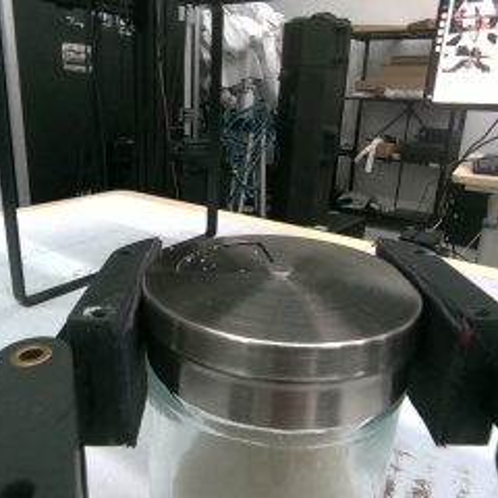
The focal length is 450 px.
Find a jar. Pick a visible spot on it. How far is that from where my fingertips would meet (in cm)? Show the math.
Where the fingertips would meet: pixel (261, 273), depth: about 11.2 cm
Jar: pixel (279, 314), depth: about 7.3 cm
Forward = object depth - fingertip depth = 7.3 - 11.2 = -3.9 cm
Right of the fingertips: about 0.0 cm
Down from the fingertips: about 0.4 cm
Distance = sqrt(forward^2 + right^2 + down^2) = sqrt((-3.9)^2 + 0.0^2 + 0.4^2) = 3.9 cm
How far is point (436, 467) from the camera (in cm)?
17.1
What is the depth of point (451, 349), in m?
0.073
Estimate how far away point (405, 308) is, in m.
0.077
